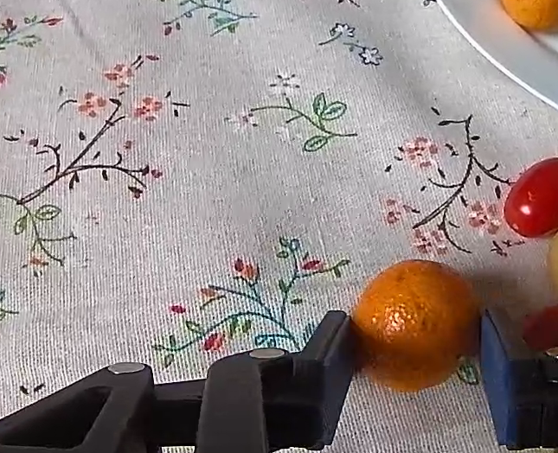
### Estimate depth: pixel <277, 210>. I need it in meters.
Roughly 0.192 meters.

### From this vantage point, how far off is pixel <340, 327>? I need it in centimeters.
Maybe 13.9 centimeters.

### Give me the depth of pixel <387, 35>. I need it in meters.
The depth is 0.227 meters.

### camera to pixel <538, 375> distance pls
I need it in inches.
I'd estimate 4.1 inches.

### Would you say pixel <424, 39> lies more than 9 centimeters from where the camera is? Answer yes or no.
Yes

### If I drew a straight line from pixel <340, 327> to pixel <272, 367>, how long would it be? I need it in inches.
approx 1.3 inches

